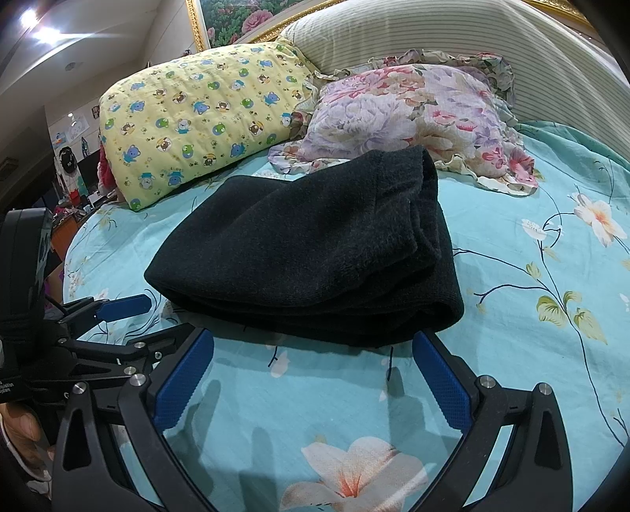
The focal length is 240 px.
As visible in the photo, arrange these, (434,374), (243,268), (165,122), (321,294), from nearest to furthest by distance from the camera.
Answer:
(434,374) → (321,294) → (243,268) → (165,122)

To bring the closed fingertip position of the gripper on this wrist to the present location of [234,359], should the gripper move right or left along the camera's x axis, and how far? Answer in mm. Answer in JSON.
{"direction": "left", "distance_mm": 56}

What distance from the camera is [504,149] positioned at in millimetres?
248

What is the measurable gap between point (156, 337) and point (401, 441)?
0.155 metres

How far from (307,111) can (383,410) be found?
528 mm

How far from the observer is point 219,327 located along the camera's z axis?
0.182 m

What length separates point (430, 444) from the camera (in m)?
0.087

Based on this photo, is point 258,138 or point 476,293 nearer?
point 476,293

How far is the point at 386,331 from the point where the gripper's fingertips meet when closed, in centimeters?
4.5

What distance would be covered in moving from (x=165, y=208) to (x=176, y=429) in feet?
1.270

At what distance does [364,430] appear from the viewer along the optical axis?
10.4 cm

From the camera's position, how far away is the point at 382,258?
105 mm

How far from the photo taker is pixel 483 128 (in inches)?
9.84

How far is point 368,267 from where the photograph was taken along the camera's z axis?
0.109 m

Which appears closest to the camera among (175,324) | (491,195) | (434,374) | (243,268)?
(434,374)

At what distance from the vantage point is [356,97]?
36.2cm

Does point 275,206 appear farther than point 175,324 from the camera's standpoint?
No

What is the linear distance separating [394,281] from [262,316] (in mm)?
92

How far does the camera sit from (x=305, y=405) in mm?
122

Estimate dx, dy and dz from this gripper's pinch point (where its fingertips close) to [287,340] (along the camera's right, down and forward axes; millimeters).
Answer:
(-19, 19, 33)

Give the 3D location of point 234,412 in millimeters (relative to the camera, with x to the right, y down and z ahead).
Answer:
(-48, 94, 122)

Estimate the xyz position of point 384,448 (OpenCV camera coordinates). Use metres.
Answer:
(0.037, 0.097, 0.094)

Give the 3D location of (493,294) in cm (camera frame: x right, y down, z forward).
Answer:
(13.5, 2.5, 14.4)

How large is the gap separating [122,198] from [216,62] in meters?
0.370

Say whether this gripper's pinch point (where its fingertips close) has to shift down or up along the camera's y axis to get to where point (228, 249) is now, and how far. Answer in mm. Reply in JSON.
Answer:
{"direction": "up", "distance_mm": 44}

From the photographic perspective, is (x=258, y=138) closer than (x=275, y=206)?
No

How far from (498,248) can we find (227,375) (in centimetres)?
24.7
